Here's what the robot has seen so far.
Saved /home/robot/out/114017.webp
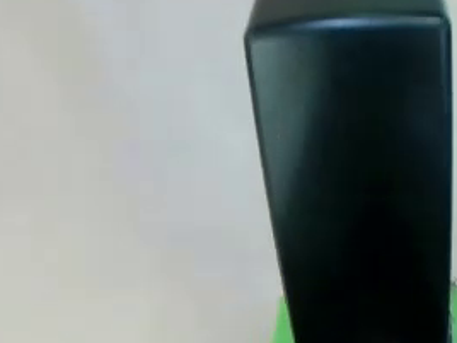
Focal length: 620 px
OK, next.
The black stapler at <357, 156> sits 9.5 centimetres from the camera.
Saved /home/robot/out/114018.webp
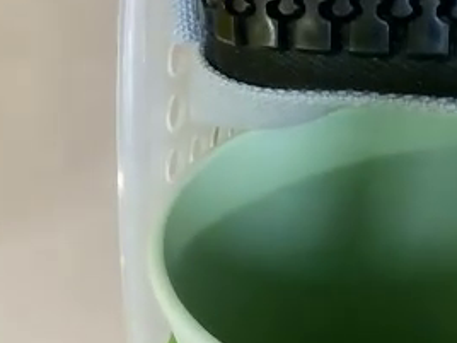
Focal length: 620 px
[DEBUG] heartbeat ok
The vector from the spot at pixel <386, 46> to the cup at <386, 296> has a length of 8.1 centimetres.
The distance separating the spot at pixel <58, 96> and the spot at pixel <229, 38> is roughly 13.0 centimetres.
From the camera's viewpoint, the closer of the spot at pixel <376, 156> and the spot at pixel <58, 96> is the spot at pixel <376, 156>.
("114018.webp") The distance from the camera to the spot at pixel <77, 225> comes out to 23.3 centimetres.
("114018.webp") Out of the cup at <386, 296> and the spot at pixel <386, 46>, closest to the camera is the spot at pixel <386, 46>.
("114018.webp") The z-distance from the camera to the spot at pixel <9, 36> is 21.5 centimetres.
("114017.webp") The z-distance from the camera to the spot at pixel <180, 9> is 24.8 centimetres.
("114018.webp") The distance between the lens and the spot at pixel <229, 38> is 10.2 centimetres.
